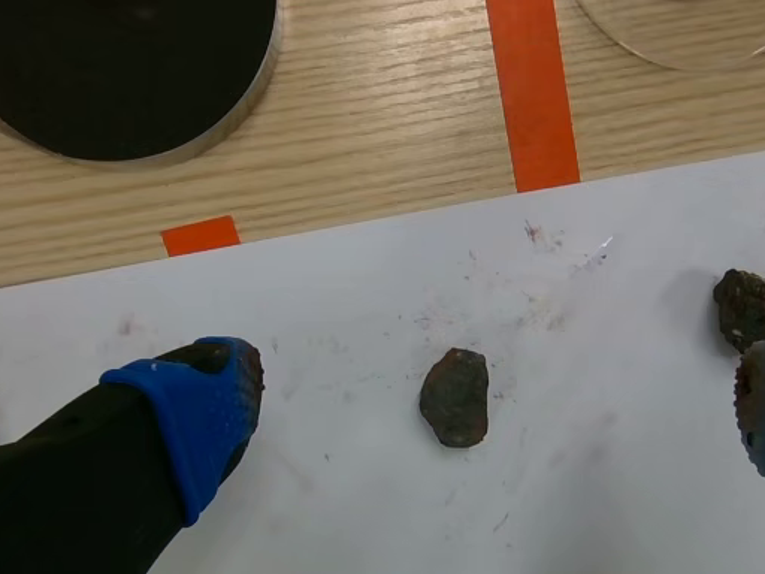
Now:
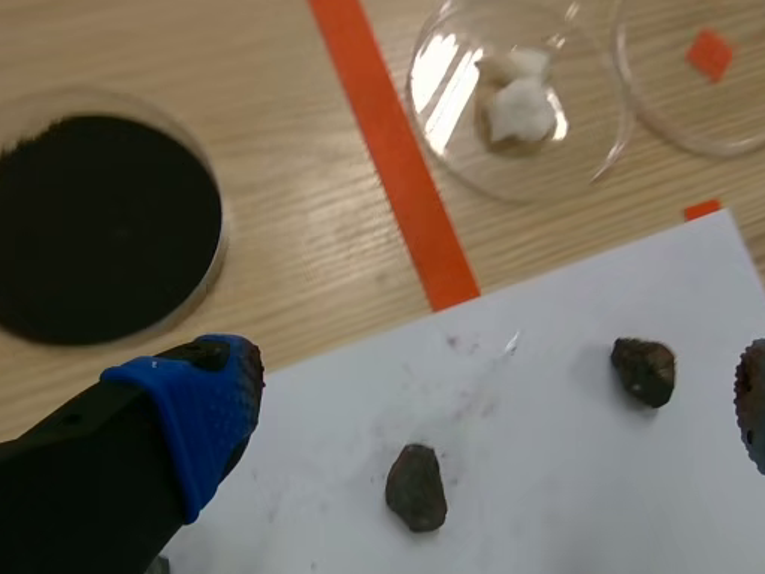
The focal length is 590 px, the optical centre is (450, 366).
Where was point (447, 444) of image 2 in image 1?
[501, 353]
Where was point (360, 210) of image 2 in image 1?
[453, 37]
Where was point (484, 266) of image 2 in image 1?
[593, 144]
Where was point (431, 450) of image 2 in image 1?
[481, 359]
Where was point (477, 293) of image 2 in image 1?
[575, 178]
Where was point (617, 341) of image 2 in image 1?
[730, 272]
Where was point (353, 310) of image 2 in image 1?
[421, 170]
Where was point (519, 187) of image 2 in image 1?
[662, 44]
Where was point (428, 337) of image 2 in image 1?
[504, 221]
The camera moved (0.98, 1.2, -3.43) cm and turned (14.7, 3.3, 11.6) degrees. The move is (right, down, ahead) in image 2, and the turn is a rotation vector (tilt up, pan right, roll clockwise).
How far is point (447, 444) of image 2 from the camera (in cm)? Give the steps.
Same point in image 1: (501, 353)
Lens distortion: small
With the camera's turn undone = (501, 353) rotated by (-14.7, -3.3, -11.6) degrees = (480, 499)
Shift in y = 499 - 444 = 55 px
Pixels from centre = 499 - 366 = 133 px
Depth = (focal length * move down - pixels from centre * move ahead) / shift = (590 * 1.2 - 133 * (-3.43)) / 55 = (708 - (-456.19)) / 55 = 1164.19 / 55 = 21.2 cm
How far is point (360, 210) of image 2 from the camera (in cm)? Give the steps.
Same point in image 1: (453, 37)
Lens distortion: small
With the camera's turn undone = (453, 37) rotated by (-14.7, -3.3, -11.6) degrees = (375, 221)
Shift in x = 375 - 360 = 15 px
Pixels from centre = 375 - 450 = -75 px
Depth = (focal length * move right - pixels from centre * move ahead) / shift = (590 * 0.98 - (-75) * (-3.43)) / 15 = (578.2 - 257.25) / 15 = 320.95 / 15 = 21.4 cm
